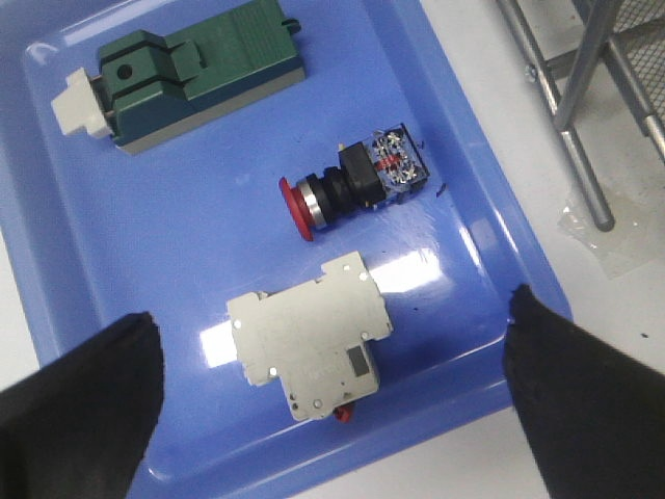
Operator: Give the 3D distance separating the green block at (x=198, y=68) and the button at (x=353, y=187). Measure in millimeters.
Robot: 111
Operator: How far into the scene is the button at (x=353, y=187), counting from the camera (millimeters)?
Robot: 266
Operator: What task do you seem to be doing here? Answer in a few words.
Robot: Picking electrical parts from a tray
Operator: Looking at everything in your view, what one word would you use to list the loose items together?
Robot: Components
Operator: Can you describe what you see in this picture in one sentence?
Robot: Two dark gripper fingers hover over a blue tray holding a green part with a white end, a red-capped push button and a light grey part, with metal wire mesh at the upper right.
